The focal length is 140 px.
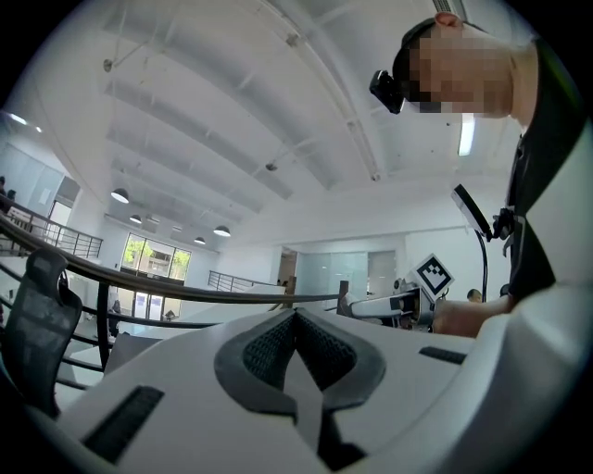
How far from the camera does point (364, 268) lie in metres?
4.473

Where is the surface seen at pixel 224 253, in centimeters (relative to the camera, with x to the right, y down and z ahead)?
(-372.8, 80.6, 667.6)

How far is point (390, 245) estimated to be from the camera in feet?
13.286

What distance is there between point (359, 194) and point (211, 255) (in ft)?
24.085

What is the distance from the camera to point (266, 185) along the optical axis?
382.5 centimetres

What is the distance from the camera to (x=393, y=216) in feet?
8.185

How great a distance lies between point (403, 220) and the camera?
7.706ft

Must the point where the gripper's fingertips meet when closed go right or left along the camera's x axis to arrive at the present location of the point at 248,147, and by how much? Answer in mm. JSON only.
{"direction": "left", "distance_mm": 1146}

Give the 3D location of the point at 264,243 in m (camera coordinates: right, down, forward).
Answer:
(-1.102, 0.216, 4.589)

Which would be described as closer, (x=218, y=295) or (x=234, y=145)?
(x=218, y=295)

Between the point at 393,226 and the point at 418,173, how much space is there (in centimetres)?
135.5

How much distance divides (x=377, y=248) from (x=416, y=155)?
304.2 centimetres

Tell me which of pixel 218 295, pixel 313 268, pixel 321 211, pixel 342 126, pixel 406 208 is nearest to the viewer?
pixel 218 295

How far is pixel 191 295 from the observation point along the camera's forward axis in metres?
0.699

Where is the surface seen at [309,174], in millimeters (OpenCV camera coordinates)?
(321, -1649, 3468)

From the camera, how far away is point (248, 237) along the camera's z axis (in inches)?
206.82

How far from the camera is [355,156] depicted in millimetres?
2627

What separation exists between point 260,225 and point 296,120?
359.6 cm

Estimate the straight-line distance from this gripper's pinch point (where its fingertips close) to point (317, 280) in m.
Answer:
5.567

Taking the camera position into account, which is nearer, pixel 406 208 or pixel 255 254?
pixel 406 208

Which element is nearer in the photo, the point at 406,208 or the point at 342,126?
the point at 342,126

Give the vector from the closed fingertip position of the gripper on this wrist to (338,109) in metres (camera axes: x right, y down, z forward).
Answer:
(0.597, -1.944, 1.488)

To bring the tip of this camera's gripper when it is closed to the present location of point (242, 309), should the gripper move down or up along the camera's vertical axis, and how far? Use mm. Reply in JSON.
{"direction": "down", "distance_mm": 1402}

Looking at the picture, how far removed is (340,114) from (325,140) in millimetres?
769

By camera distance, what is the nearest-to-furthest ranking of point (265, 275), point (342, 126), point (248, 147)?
point (342, 126) → point (248, 147) → point (265, 275)

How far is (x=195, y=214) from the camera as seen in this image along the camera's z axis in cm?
553.2

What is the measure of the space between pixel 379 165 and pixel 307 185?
6.715ft
